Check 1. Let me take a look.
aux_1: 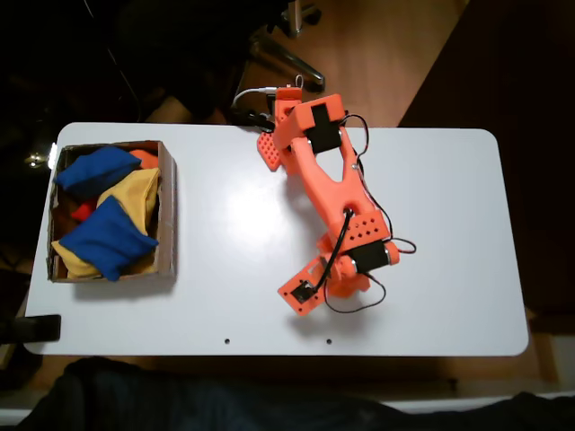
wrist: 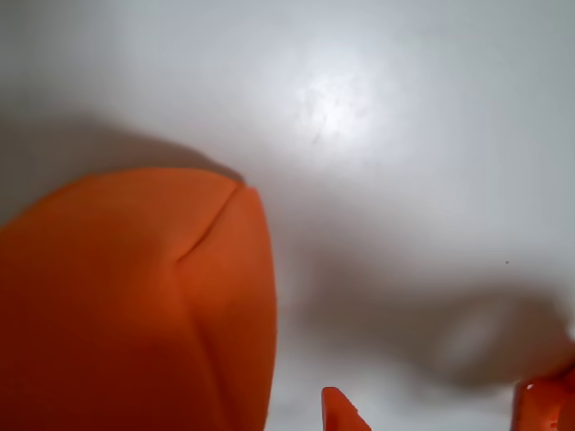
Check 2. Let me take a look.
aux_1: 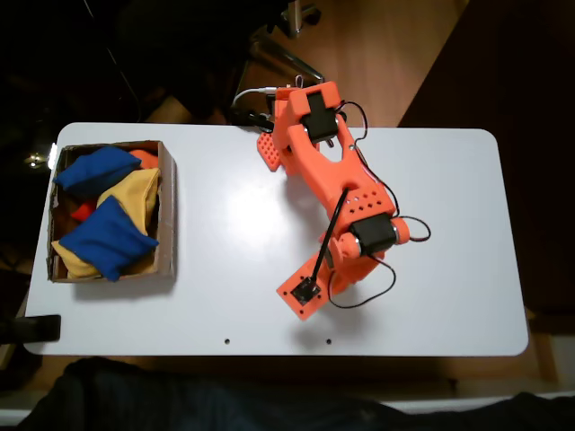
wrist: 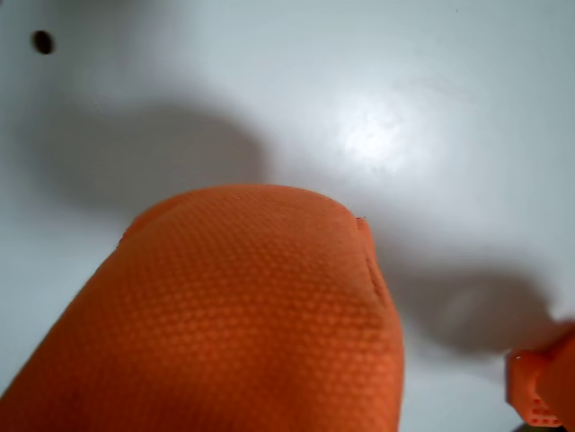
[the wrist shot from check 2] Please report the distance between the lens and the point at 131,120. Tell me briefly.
Roughly 14.8 cm from the viewpoint.
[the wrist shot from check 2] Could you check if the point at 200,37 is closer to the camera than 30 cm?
Yes.
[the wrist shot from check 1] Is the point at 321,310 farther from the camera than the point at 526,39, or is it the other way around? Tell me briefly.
That would be the point at 321,310.
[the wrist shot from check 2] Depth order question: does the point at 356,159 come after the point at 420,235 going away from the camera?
No.
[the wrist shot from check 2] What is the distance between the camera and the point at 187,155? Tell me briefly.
About 15.7 cm.
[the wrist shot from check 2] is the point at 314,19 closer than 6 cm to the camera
No.
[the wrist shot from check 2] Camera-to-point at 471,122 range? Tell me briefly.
16.4 cm from the camera.
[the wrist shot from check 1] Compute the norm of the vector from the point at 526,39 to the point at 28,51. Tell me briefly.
It's about 12.8 cm.
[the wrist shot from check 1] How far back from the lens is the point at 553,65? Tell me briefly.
Somewhere near 10.2 cm.
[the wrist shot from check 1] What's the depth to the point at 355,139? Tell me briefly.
It's 10.5 cm away.
